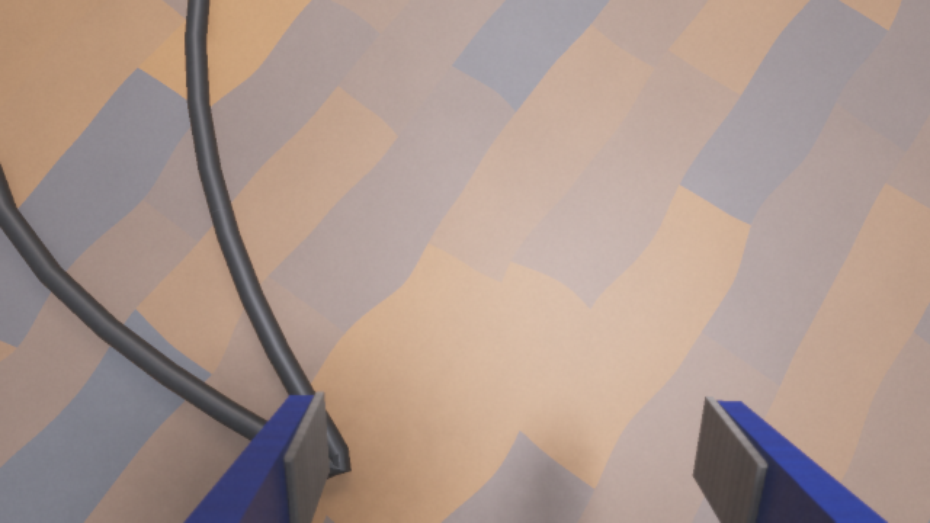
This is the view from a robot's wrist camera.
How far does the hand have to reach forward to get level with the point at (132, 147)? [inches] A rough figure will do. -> Roughly 4 inches
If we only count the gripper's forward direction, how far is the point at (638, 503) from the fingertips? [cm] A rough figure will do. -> Roughly 5 centimeters
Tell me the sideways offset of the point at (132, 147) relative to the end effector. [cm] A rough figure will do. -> Left: 12 centimeters
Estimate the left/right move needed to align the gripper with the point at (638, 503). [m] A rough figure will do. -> Right: 0.04 meters
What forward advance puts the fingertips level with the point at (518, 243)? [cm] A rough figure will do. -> Roughly 8 centimeters
